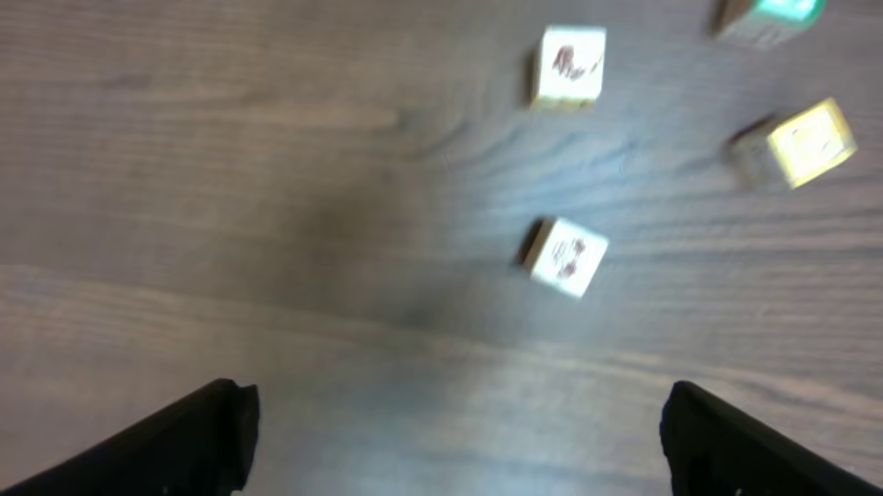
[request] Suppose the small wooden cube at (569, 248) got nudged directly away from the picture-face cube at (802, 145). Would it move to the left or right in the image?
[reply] left
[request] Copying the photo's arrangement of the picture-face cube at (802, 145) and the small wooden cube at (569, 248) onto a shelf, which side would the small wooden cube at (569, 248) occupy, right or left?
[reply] left
